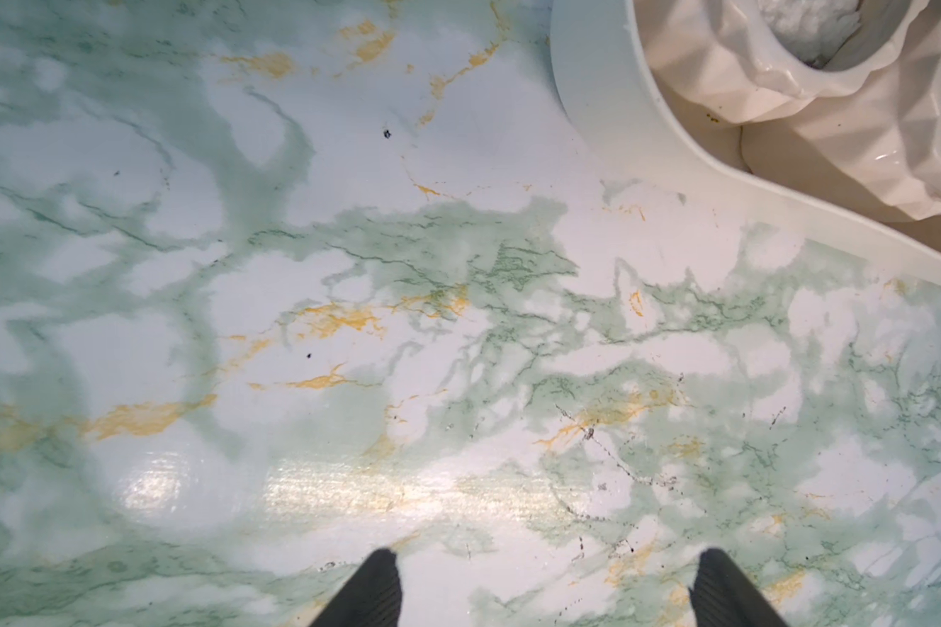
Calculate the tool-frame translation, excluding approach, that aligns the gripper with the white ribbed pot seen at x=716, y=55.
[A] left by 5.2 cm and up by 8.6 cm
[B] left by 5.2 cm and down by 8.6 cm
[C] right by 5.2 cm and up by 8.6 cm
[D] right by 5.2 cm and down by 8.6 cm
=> C
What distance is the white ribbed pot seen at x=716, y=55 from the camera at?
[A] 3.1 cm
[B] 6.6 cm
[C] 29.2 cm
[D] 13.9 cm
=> D
